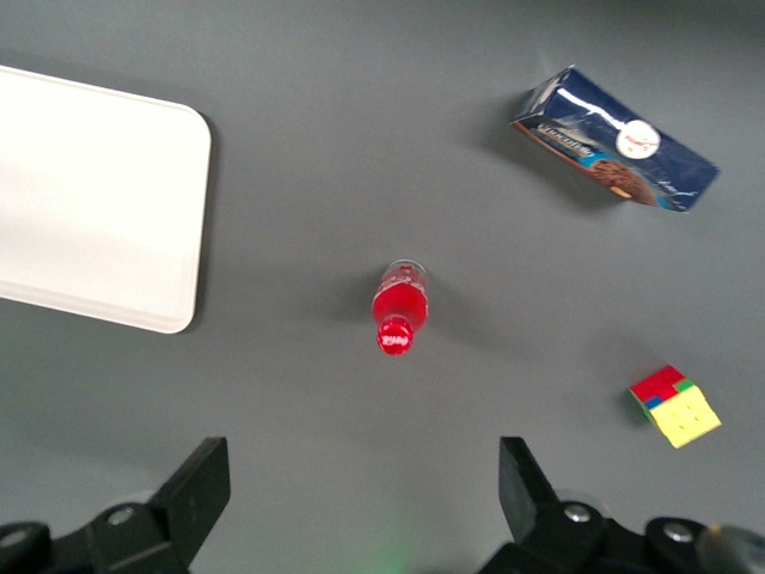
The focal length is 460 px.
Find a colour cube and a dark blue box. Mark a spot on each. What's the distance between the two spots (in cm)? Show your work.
Colour cube: at (674, 405), depth: about 50.7 cm
Dark blue box: at (614, 139), depth: about 37.5 cm
Gap in the image plane: about 28.6 cm
Depth gap = 50.7 - 37.5 = 13.2 cm
Straight-line distance = sqrt(gap in the image plane^2 + depth gap^2) = sqrt(28.6^2 + 13.2^2) = 31.5 cm
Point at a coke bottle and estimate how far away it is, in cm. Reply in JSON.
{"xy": [398, 309], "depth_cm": 40.3}
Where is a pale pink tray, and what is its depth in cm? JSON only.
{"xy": [90, 202], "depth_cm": 53.8}
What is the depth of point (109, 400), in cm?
60.4
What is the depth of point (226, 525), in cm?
64.4
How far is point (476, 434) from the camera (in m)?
0.588
